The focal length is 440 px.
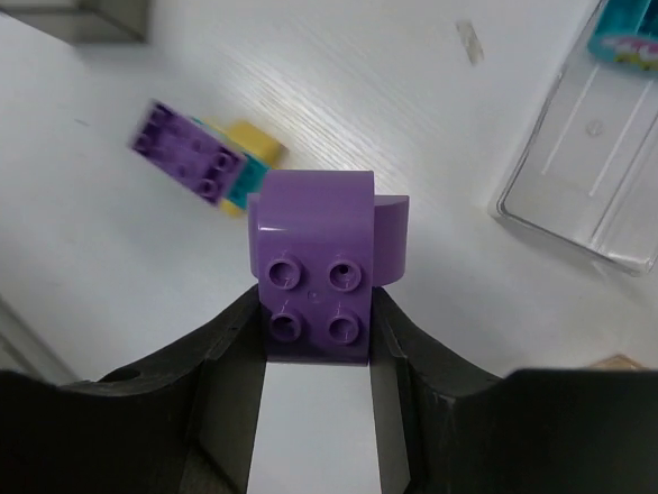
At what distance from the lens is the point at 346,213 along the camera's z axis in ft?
0.377

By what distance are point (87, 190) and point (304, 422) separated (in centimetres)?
24.9

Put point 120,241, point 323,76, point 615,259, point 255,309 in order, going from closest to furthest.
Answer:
point 255,309
point 615,259
point 323,76
point 120,241

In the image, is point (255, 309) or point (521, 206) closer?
point (255, 309)

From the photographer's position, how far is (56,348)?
36.6cm

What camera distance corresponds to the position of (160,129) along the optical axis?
24.2 cm

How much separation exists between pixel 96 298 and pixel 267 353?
0.926ft

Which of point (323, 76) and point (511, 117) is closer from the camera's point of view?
point (511, 117)

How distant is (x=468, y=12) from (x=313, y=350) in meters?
0.262

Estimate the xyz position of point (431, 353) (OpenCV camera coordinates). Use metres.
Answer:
(0.021, 0.021, 0.088)

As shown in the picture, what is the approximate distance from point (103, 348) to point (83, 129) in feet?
0.579

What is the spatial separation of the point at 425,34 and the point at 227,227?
194mm

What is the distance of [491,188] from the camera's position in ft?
0.942

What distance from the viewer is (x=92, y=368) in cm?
35.9

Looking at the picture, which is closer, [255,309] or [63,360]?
[255,309]

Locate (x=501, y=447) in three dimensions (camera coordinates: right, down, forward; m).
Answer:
(0.014, 0.016, 0.036)

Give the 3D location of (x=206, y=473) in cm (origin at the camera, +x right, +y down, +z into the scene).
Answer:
(-2.2, 4.0, 7.9)

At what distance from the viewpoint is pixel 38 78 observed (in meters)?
0.358

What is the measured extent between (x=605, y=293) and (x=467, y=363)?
0.797ft

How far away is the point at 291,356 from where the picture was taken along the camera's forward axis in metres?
0.129

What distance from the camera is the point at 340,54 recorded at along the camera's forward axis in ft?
0.998

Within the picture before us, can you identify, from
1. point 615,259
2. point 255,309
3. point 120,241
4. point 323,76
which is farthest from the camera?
point 120,241

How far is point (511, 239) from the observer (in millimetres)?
286
